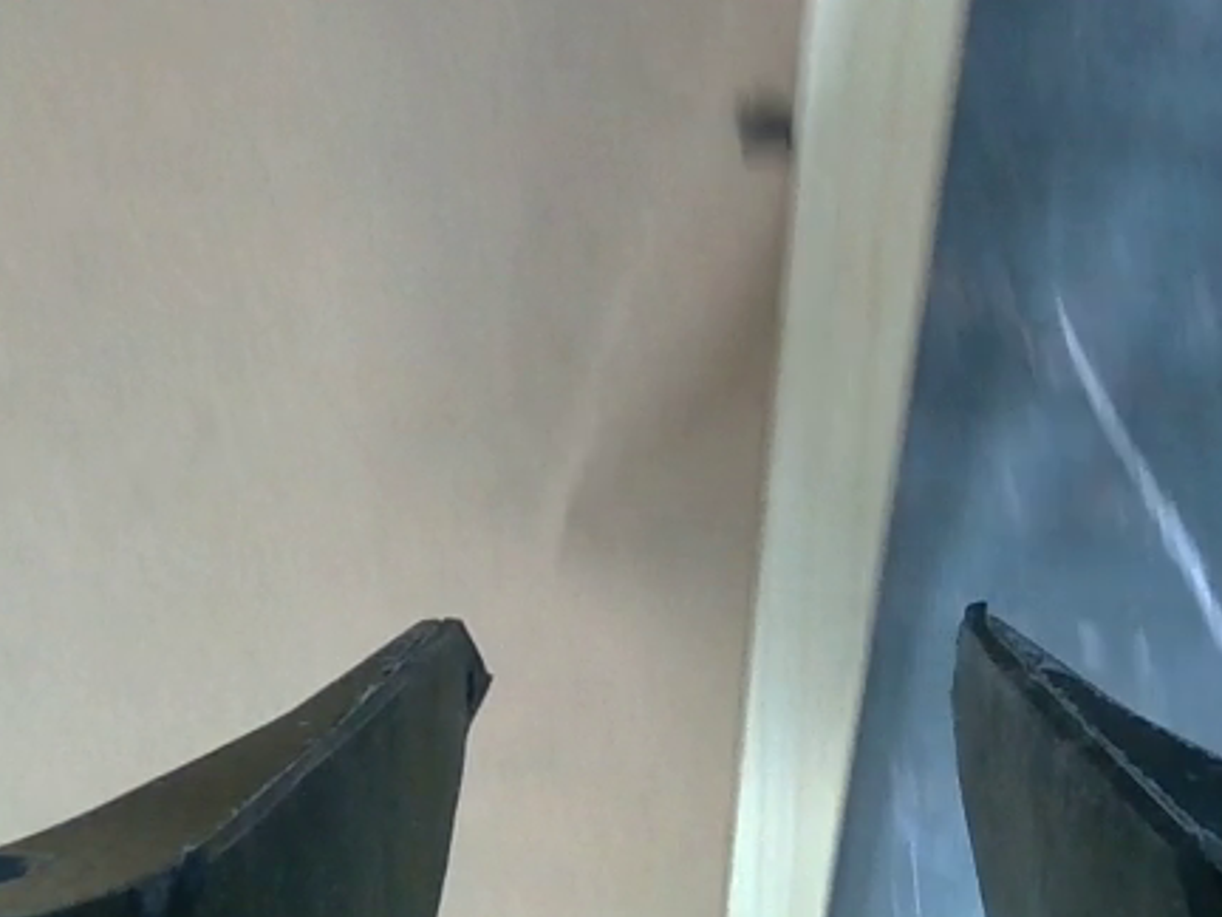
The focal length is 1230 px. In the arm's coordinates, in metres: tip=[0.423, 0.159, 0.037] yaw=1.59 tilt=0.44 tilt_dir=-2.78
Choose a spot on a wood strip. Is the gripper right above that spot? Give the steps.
Wood strip: at (821, 615)
Spot straight below the gripper: (736, 548)
Gap right in the image: about 0.013 m
Gap up in the image: about -0.009 m
Image right, in the arm's axes = (cos(yaw), sin(yaw)) = (cos(1.59), sin(1.59)) = (-0.019, 1.000)
Image up, in the arm's axes = (-sin(yaw), cos(yaw)) = (-1.000, -0.019)
Move = gap right * image right + gap up * image up = 0.013 * (-0.019, 1.000) + (-0.009) * (-1.000, -0.019) = (0.009, 0.013) m
New position = tip + move = (0.423, 0.159) + (0.009, 0.013) = (0.432, 0.172) m
Distance to move = sqrt(0.009^2 + 0.013^2) = 0.016 m
Lined up (within 0.02 m)? 0.016 < 0.02, so yes
